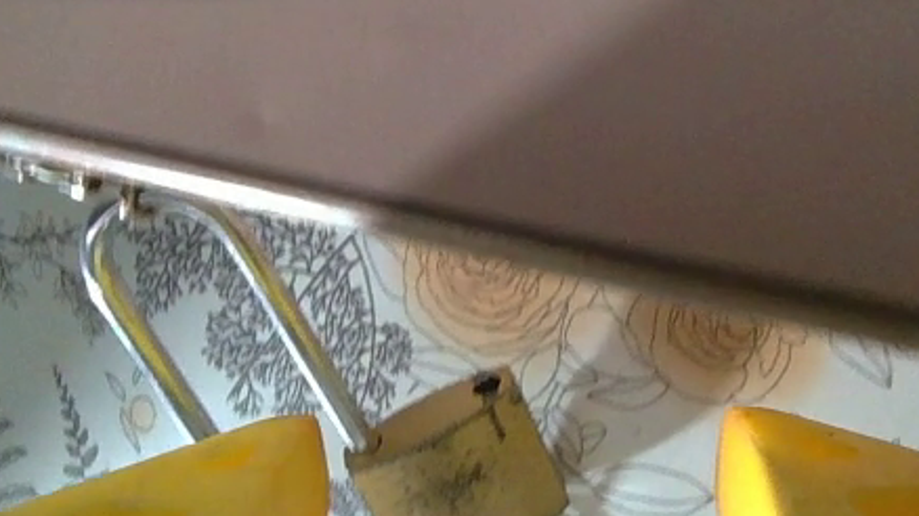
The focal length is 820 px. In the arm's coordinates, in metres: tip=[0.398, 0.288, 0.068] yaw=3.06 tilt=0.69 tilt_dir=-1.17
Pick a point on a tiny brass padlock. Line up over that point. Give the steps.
Tiny brass padlock: pixel (456, 479)
Spot straight below the gripper: (626, 391)
Error right in the image ≈ -0.022 m
Error up in the image ≈ -0.012 m
Image right, in the arm's axes = (cos(yaw), sin(yaw)) = (cos(3.06), sin(3.06)) = (-0.997, 0.082)
Image up, in the arm's axes = (-sin(yaw), cos(yaw)) = (-0.082, -0.997)
Move = error right × image right + error up × image up = -0.022 × (-0.997, 0.082) + (-0.012) × (-0.082, -0.997) = (0.023, 0.010) m
Target = tip + move = (0.398, 0.288) + (0.023, 0.010) = (0.421, 0.298) m
Length of the move = √(0.023² + 0.010²) = 0.025 m
Lined up before moving (within 0.02 m)? 0.025 ≥ 0.02, so no
